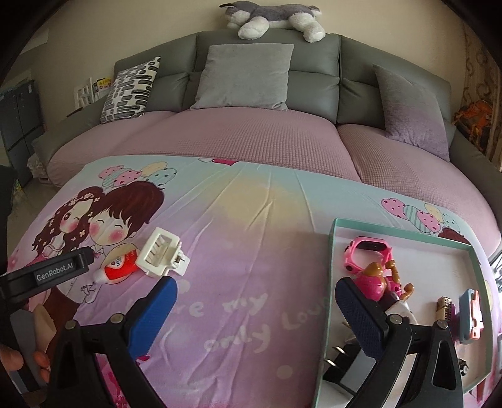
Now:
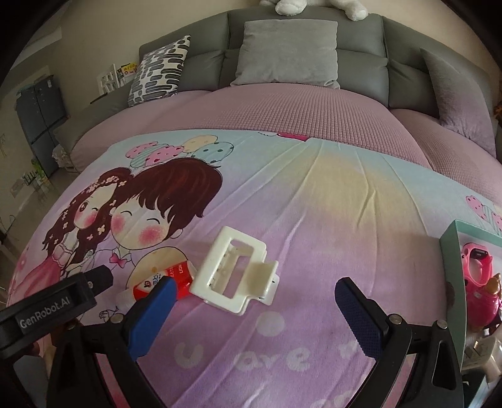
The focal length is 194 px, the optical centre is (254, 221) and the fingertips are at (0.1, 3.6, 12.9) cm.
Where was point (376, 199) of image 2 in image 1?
[271, 207]
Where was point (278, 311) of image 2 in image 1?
[187, 279]
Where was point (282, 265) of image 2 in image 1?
[191, 251]
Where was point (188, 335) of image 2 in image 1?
[135, 294]
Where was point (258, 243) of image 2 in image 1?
[174, 237]
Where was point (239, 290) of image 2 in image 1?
[161, 262]
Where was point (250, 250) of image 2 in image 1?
[170, 241]
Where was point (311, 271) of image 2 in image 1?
[210, 255]
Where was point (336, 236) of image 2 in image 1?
[231, 234]
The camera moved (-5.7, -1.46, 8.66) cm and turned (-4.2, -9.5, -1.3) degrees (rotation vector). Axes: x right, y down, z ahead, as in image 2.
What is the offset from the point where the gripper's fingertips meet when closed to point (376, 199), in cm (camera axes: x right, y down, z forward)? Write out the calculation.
Same point in image 1: (271, 207)
Lens distortion: too large to triangulate
Depth by eye ≈ 16.9 cm
Right of the camera ≈ 12.4 cm
Down from the camera ≈ -2.3 cm
Offset = (right, down, depth) − fingertips = (12.4, -2.3, 16.9) − (0.1, 3.6, 12.9) = (12.3, -5.9, 4.0) cm
Between the fingers? no
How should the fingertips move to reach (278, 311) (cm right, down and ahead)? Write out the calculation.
Same point in image 1: (187, 279)
Lens distortion: too large to triangulate
Depth by eye ≈ 11.9 cm
Right of the camera ≈ 1.6 cm
Down from the camera ≈ 6.0 cm
Offset = (right, down, depth) − fingertips = (1.6, 6.0, 11.9) − (0.1, 3.6, 12.9) = (1.5, 2.4, -1.0) cm
Between the fingers? no
